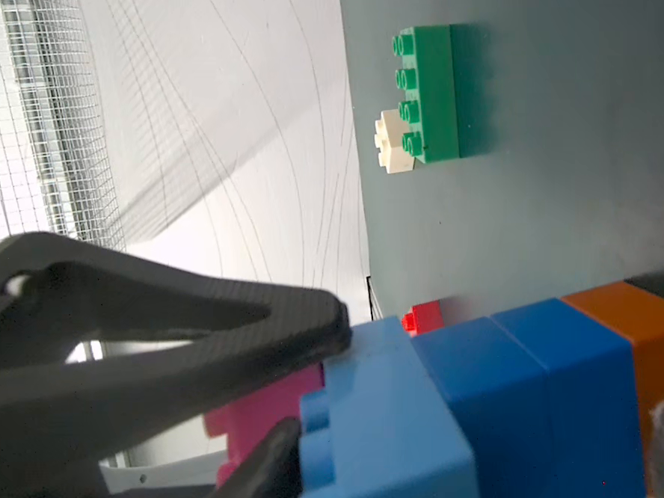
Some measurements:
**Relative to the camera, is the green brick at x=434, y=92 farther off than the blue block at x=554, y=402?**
Yes

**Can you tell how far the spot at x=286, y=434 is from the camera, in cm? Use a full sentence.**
The estimated depth of the spot at x=286, y=434 from the camera is 10.5 cm.

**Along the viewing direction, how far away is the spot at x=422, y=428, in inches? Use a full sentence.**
The camera sees the spot at x=422, y=428 at a depth of 3.1 in.

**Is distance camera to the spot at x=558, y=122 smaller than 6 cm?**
No

